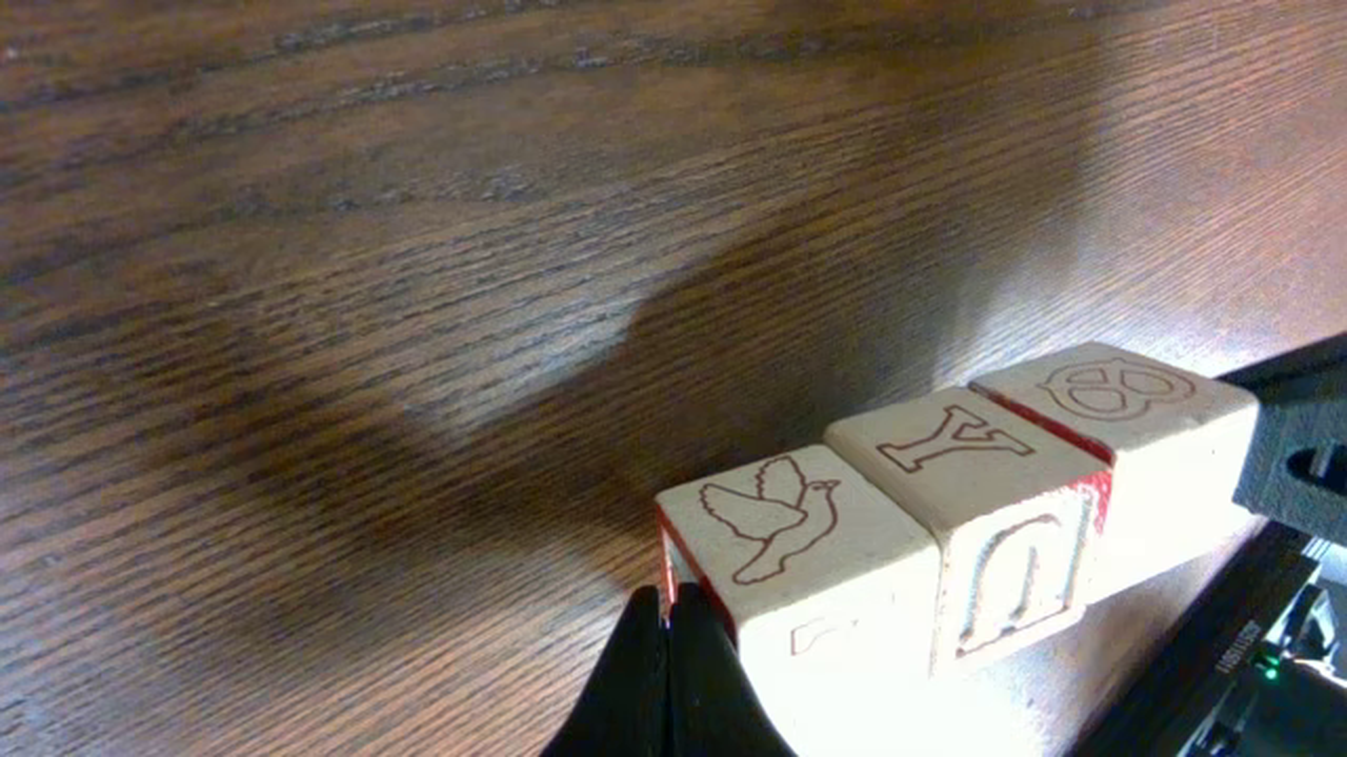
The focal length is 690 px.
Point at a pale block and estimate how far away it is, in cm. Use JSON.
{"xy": [983, 476], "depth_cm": 9.5}
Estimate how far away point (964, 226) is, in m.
0.13
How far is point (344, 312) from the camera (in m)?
0.07
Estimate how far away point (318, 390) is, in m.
0.07
